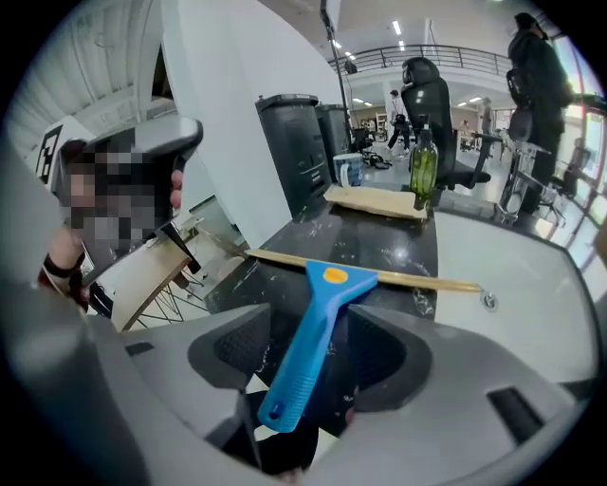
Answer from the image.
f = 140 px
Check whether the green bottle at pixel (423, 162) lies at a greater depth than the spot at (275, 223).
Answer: no
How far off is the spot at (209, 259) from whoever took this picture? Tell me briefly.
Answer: Depth: 1.586 meters.
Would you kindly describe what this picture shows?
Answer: A fisheye view from between two grey gripper jaws shows a blue-handled tool and a thin stick on a dark marbled table, with a green bottle, a mug, black bins, an office chair and people in a large indoor space behind.
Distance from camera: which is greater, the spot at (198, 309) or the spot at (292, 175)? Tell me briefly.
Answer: The more distant is the spot at (198, 309).
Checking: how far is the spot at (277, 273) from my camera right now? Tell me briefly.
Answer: Its depth is about 0.211 meters.
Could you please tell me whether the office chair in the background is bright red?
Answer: No, it is black.
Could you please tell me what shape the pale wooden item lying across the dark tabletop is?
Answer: It is a long, thin, straight stick.
